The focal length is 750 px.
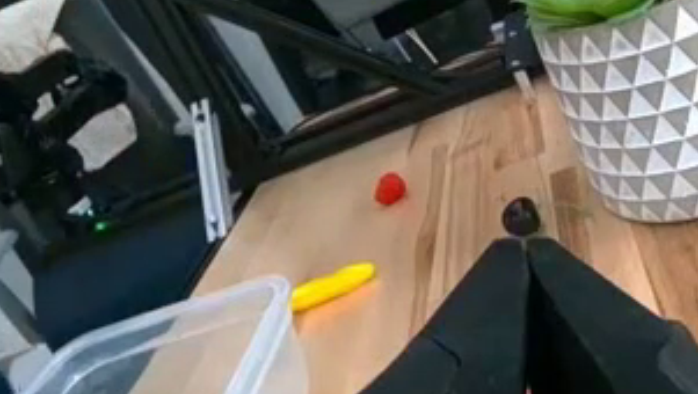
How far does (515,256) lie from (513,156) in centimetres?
50.8

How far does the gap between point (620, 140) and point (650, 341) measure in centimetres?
35.1

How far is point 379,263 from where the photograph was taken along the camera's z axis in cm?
54.6

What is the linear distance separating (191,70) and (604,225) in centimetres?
50.1

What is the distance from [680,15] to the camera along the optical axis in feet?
1.145

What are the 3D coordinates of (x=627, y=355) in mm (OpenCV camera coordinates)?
(26, 15, 68)

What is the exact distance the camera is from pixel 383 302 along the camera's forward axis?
0.498 metres

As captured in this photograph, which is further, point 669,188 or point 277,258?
point 277,258

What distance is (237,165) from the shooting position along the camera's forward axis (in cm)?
84.3

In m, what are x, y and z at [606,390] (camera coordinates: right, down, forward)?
(0.022, 0.017, 0.064)

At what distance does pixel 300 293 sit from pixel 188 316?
101 mm

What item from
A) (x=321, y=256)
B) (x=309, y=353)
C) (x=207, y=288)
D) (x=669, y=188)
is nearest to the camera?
(x=669, y=188)

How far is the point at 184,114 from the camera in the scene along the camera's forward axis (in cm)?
90.1

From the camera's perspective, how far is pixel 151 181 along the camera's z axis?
953 mm

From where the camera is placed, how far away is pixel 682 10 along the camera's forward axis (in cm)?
34.8

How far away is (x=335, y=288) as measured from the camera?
1.743 feet

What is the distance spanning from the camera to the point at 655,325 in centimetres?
7.4

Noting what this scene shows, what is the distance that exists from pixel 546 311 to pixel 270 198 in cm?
70.7

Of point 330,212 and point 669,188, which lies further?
point 330,212

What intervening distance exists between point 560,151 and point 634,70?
0.192 meters

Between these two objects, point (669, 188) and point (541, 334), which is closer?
point (541, 334)

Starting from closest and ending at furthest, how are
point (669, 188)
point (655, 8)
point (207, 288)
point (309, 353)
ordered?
point (655, 8), point (669, 188), point (309, 353), point (207, 288)

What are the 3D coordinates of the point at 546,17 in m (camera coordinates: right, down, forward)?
(0.105, -0.095, 0.384)
